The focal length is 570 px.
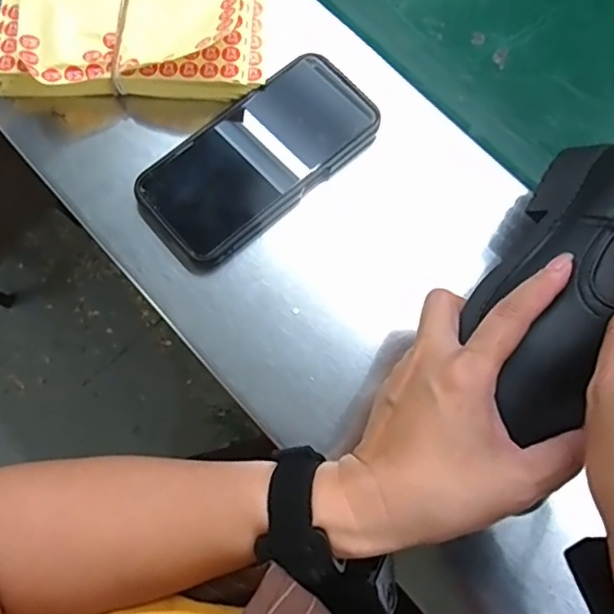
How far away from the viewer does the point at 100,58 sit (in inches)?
14.81

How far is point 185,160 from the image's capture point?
0.377 m

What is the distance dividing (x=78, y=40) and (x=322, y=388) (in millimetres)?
291

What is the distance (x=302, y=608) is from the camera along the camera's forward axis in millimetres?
252

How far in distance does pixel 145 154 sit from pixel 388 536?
0.286 m

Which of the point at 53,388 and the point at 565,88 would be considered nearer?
the point at 565,88

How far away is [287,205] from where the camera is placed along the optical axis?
376 millimetres

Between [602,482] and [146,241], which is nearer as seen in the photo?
[602,482]

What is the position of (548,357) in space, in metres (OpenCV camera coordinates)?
(0.121, 0.025, 0.290)

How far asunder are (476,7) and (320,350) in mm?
318

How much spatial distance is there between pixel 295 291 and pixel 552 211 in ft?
0.532

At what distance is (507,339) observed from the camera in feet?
0.903

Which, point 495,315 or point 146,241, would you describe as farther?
point 146,241

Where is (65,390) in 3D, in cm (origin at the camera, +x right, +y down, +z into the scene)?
(-48.1, 16.5, 111.6)

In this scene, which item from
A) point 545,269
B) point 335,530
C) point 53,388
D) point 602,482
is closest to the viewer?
point 602,482

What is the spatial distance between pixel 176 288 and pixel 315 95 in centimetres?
16.5

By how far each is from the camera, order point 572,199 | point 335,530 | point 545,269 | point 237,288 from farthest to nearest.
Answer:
point 237,288 > point 572,199 > point 545,269 > point 335,530

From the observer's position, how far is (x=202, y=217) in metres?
0.367

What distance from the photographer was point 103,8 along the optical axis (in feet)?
1.264

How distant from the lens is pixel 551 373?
0.288 metres

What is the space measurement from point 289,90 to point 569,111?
0.213 m

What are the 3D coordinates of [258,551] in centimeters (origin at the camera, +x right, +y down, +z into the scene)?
(-2.3, 11.4, 26.9)

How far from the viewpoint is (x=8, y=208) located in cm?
91.8
